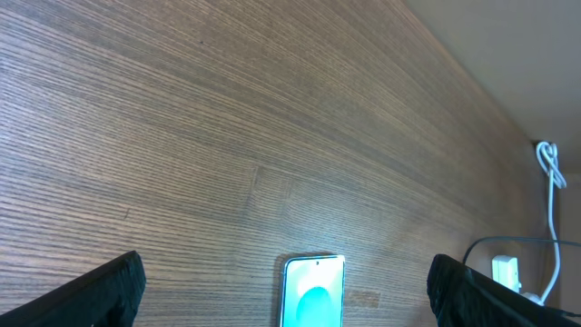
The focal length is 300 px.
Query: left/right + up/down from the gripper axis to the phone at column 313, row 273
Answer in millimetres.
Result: Right by 21 mm, then down by 130 mm.
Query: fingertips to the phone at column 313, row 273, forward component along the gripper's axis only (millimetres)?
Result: Roughly 122 mm.
